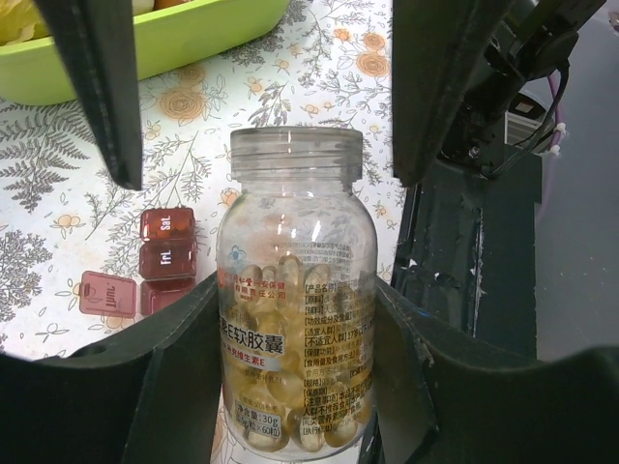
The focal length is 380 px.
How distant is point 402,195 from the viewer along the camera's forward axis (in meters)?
0.361

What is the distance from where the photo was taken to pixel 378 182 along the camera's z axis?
1.193 ft

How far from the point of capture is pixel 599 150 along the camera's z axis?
43.2 cm

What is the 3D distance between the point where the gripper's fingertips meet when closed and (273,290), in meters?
0.050

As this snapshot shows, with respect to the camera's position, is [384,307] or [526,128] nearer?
[384,307]

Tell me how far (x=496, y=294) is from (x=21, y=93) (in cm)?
43.8

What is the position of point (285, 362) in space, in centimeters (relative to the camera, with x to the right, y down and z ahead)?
(-0.4, 3.4, 10.1)

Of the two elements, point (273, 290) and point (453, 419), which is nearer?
point (453, 419)

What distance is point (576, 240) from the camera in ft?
1.216

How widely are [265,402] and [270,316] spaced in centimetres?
2.5

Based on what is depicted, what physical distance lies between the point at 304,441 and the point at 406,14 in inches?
4.79

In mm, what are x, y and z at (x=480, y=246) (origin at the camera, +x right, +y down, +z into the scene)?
(165, 11, 349)

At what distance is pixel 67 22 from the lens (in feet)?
0.231

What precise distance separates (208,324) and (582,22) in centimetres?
39.3

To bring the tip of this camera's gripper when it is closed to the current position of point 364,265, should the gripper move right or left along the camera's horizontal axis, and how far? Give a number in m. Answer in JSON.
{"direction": "right", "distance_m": 0.019}

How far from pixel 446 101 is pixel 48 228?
31.3 centimetres

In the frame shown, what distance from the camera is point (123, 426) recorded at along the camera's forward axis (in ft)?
0.201

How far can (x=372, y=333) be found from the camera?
0.116 metres

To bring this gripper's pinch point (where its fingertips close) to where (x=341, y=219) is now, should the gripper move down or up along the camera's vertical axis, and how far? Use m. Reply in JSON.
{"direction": "up", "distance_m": 0.022}

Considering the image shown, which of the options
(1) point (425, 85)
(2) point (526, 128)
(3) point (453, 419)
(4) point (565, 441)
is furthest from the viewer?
(2) point (526, 128)

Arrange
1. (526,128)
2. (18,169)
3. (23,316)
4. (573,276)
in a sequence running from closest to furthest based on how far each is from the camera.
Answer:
(23,316), (18,169), (573,276), (526,128)

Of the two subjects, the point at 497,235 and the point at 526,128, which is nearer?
the point at 497,235

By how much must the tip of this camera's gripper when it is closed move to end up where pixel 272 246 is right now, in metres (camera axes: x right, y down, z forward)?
(-0.006, -0.015, -0.049)

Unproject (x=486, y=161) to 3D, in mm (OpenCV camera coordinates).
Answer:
(190, -76, 390)

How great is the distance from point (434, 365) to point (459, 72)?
0.215 ft

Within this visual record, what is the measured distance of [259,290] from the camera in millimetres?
101

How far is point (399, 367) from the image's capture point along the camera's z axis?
92 mm
